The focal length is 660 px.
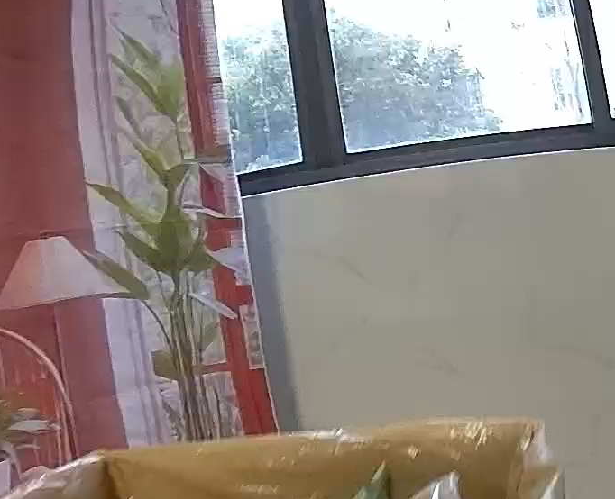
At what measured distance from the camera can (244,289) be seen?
1.531m

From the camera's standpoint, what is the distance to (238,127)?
1950 mm

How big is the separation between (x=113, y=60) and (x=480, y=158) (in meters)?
0.919

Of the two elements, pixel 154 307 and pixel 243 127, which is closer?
pixel 154 307

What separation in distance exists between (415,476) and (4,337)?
974 millimetres

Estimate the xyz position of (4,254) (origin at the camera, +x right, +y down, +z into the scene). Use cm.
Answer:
(-54.7, -0.7, 113.9)

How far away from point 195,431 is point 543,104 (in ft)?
3.902

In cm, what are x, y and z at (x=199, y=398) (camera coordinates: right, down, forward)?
(-23.1, 31.1, 139.8)

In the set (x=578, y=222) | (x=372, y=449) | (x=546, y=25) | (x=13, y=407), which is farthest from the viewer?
(x=546, y=25)

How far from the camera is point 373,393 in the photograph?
1.667 meters

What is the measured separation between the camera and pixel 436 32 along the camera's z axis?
1.765 metres

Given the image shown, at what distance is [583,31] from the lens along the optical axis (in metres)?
1.633

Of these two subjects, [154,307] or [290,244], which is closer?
[154,307]

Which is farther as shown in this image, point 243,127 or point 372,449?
point 243,127

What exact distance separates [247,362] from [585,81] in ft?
3.671

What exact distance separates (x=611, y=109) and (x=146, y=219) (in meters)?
1.184

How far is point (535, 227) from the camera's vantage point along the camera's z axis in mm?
1550

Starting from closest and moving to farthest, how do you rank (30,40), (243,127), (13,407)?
(13,407) → (30,40) → (243,127)

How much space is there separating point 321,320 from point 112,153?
68.7 centimetres

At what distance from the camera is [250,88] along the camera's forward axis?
76.19 inches

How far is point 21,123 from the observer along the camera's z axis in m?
1.187

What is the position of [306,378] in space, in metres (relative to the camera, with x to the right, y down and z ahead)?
(-0.004, 0.332, 1.719)

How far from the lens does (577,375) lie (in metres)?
1.517
